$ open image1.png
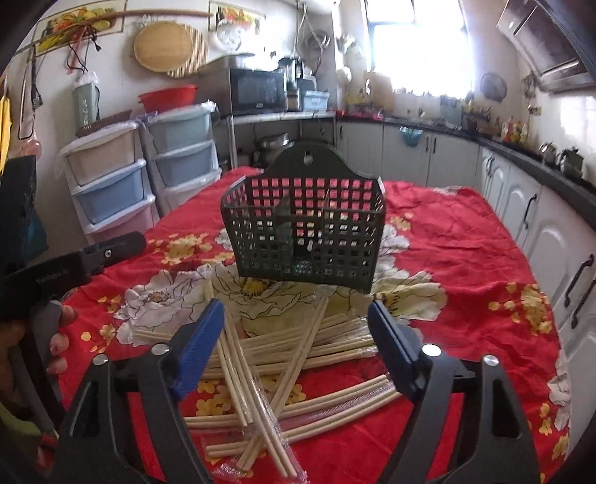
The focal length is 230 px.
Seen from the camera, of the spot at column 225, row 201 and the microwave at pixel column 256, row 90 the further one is the microwave at pixel column 256, row 90.
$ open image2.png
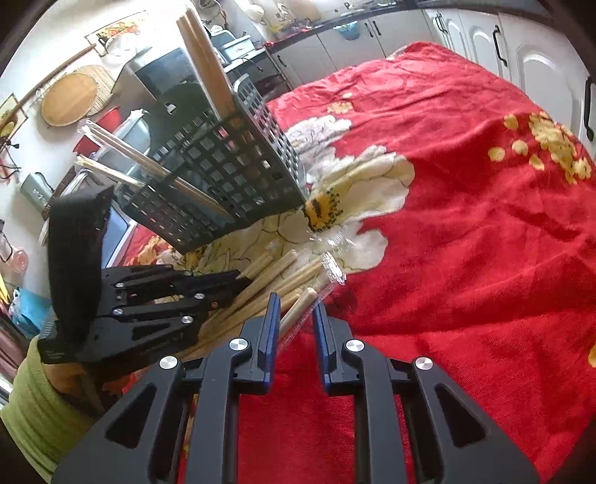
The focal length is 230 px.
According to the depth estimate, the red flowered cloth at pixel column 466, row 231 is 11 centimetres from the camera.
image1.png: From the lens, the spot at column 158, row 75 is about 81 centimetres away.
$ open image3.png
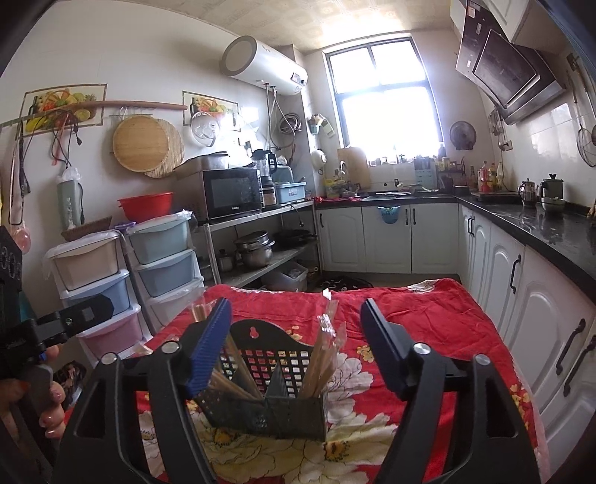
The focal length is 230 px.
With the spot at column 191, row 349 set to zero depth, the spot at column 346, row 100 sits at 215 centimetres.
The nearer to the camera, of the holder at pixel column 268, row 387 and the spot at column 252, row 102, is the holder at pixel column 268, row 387.
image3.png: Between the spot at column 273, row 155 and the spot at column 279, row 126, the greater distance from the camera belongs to the spot at column 279, row 126.
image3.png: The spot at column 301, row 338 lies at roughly 44 centimetres from the camera.
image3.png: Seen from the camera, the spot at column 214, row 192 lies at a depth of 111 centimetres.
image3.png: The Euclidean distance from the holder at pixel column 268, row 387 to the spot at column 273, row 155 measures 158 centimetres.
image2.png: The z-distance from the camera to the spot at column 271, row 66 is 146 centimetres.
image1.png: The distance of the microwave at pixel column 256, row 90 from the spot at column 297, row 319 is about 121 centimetres.
